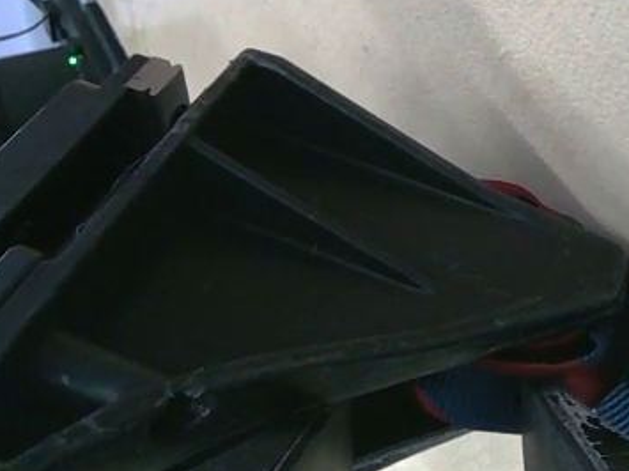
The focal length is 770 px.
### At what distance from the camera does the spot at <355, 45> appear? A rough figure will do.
about 22 centimetres

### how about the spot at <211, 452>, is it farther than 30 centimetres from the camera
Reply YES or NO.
NO

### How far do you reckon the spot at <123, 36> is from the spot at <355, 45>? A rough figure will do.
about 31 centimetres

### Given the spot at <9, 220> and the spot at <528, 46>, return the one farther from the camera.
the spot at <528, 46>

